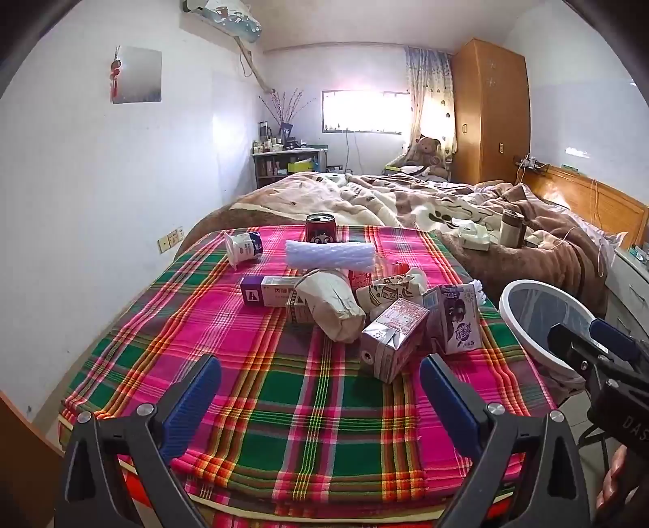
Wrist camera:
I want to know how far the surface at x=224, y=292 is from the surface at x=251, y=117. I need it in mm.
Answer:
2478 millimeters
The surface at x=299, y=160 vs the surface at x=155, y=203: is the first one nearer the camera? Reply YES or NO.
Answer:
NO
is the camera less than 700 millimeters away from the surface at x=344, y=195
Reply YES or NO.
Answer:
NO
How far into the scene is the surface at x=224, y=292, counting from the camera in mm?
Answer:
363 millimeters
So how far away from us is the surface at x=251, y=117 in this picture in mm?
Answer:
2058 millimeters
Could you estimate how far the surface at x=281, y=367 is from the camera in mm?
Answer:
242 millimeters
